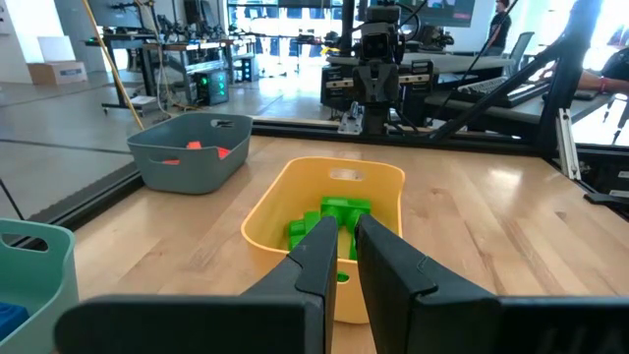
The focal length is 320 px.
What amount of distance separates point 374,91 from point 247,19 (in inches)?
168.30

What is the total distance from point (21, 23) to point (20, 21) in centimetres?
2.3

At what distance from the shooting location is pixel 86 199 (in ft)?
1.404

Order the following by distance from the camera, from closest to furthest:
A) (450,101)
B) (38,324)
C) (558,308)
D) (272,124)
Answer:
(558,308)
(38,324)
(272,124)
(450,101)

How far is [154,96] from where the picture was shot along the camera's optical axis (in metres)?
4.223

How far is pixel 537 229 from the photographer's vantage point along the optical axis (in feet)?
1.402

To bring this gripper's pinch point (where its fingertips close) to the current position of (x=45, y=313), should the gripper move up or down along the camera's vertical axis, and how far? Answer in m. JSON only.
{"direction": "down", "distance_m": 0.075}

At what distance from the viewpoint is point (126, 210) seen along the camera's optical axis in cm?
43.5

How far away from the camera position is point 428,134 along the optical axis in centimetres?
73.1

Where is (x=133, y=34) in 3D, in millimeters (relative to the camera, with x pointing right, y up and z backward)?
(-2133, 1684, -3657)

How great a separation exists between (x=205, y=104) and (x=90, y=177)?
2.216 metres

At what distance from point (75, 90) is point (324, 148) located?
5.721m

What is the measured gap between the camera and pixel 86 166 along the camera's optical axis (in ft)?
8.382

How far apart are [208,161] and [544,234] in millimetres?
468

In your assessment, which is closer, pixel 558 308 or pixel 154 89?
pixel 558 308

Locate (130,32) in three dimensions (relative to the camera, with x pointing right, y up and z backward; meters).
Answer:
(-2.177, 1.715, -3.674)

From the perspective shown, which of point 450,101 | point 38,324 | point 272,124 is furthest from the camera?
point 450,101

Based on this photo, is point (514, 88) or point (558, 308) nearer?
point (558, 308)

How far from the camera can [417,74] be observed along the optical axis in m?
0.513

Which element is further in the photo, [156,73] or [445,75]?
[156,73]

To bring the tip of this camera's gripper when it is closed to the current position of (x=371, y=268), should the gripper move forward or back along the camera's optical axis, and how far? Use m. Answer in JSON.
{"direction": "back", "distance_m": 0.026}

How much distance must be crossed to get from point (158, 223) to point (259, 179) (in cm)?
18.0

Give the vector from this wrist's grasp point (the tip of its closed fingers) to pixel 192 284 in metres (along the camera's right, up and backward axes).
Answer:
(-0.135, -0.086, -0.208)

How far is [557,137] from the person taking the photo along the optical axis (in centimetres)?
64.1

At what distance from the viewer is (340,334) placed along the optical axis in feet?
0.884

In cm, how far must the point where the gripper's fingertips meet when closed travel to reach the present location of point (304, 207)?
31.8

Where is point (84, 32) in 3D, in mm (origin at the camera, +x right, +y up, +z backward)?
(-3508, 2215, -4741)
